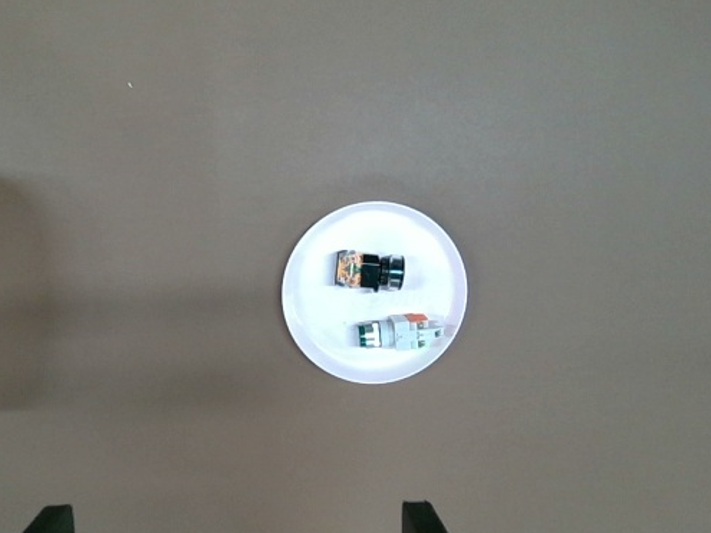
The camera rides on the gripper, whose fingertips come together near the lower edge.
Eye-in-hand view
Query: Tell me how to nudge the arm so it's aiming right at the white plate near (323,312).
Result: Go 6.6cm right and 1.0cm up.
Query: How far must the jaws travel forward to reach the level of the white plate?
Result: 42.0cm in the pointing direction.
